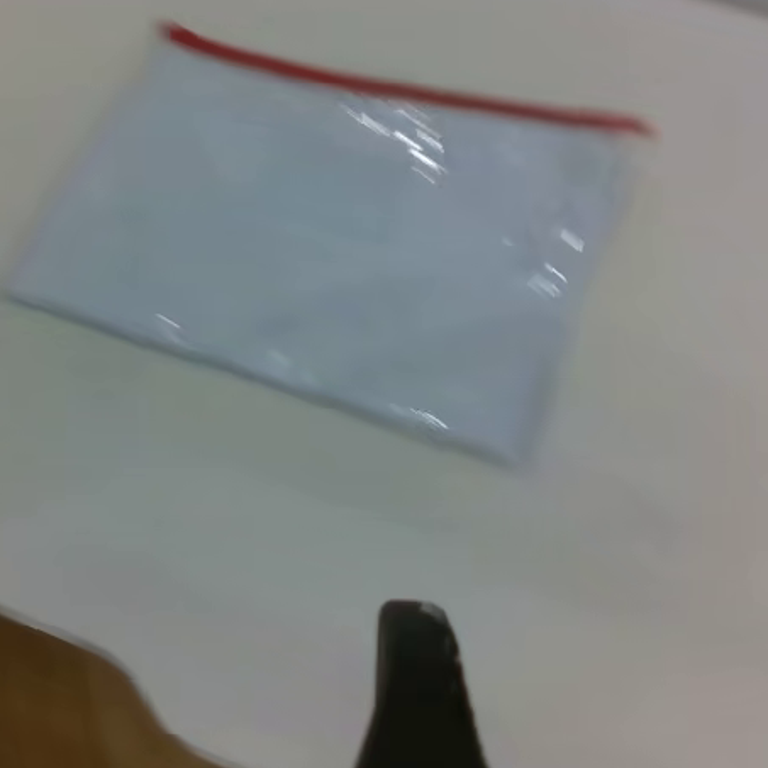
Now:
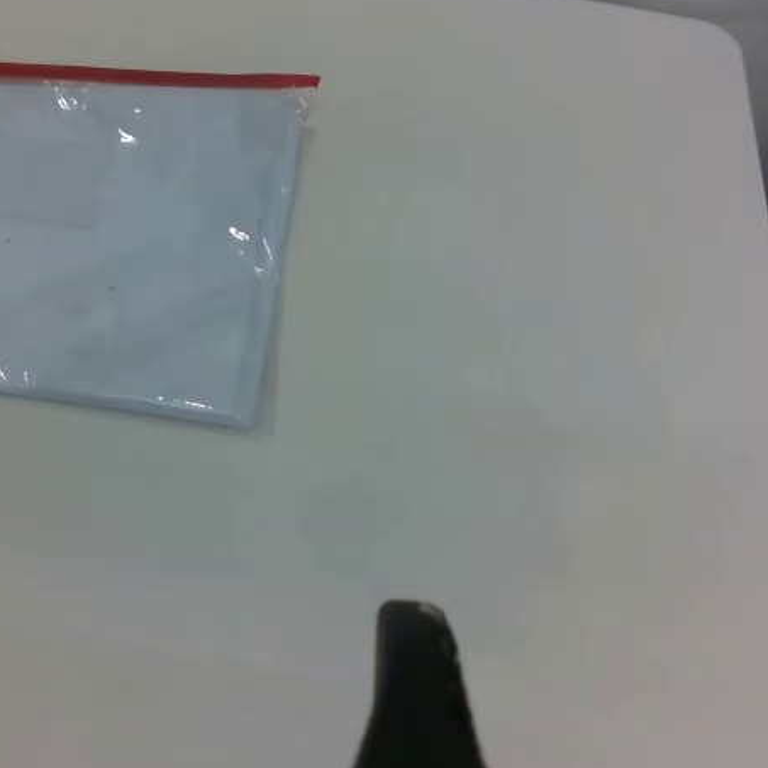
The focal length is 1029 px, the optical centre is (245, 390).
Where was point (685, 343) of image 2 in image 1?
out of view
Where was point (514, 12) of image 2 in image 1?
out of view
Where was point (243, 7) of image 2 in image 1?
[582, 42]
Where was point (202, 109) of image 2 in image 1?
[522, 143]
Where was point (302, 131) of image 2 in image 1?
[622, 180]
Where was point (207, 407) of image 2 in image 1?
[477, 446]
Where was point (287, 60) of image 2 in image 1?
[619, 103]
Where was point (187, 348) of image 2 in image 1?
[467, 383]
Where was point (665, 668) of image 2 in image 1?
out of view
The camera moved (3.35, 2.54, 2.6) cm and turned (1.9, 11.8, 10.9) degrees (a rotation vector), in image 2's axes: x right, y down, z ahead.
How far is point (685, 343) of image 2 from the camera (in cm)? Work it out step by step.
In image 1: out of view, so can't triangulate
Depth ≈ 56.9 cm
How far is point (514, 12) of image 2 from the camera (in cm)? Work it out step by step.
In image 1: out of view, so can't triangulate
Depth ≈ 70.2 cm
